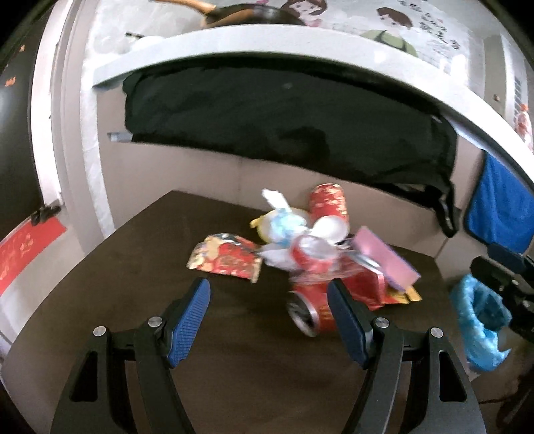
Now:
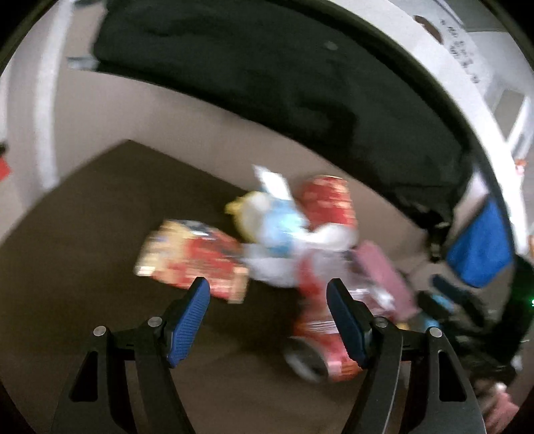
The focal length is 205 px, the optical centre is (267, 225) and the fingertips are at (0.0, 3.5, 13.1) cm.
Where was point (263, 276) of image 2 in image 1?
[272, 262]
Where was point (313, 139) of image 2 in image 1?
[301, 159]
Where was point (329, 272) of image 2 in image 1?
[321, 253]
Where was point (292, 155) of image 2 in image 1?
[294, 176]
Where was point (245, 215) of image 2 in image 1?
[262, 225]
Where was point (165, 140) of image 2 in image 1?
[200, 186]
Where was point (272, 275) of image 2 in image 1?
[278, 261]
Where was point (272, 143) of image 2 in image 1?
[275, 171]
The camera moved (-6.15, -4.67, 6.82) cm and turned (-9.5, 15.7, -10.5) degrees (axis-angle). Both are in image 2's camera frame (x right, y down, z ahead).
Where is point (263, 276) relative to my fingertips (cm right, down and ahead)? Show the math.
Match in image 1: (272, 262)
Lens distortion: small
Without the rotation = (272, 262) rotated by (9.5, -15.7, 10.5) degrees = (211, 223)
Shift in y = 223 - 276 = -53 px
Pixels from centre = 223 - 225 = -2 px
Depth = (focal length * move down - pixels from centre * move ahead) / shift = (205 * (-4.67) - (-2) * 6.82) / (-53) = (-957.35 - (-13.64)) / (-53) = -943.71 / (-53) = 17.8 cm
Right of the camera ~ -0.3 cm
Down from the camera ~ 4.6 cm
From the fingertips = (right, down, depth) - fingertips = (-0.3, 4.6, 17.8) - (0.0, 3.5, 13.1) = (-0.3, 1.1, 4.7) cm
Between the fingers? no
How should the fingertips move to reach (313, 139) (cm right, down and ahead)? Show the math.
Match in image 1: (301, 159)
Lens distortion: small
Without the rotation = (301, 159) rotated by (9.5, -15.7, 10.5) degrees = (260, 123)
Shift in x = 260 - 313 = -53 px
Pixels from centre = 260 - 267 = -7 px
Depth = (focal length * move right - pixels from centre * move ahead) / shift = (205 * (-6.15) - (-7) * 6.82) / (-53) = (-1260.75 - (-47.74)) / (-53) = -1213.01 / (-53) = 22.9 cm
Right of the camera ~ 5.5 cm
Down from the camera ~ -10.4 cm
From the fingertips = (right, down, depth) - fingertips = (5.5, -10.4, 22.9) - (0.0, 3.5, 13.1) = (5.5, -13.9, 9.8) cm
Between the fingers? no
